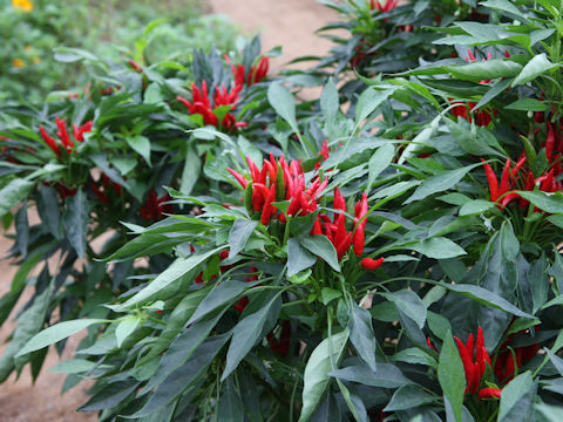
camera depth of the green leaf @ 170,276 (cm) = 70.1
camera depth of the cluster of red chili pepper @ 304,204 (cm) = 69.9
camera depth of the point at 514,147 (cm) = 80.4
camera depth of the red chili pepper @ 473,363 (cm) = 68.1
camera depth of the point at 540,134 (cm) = 77.3
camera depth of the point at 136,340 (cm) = 75.5
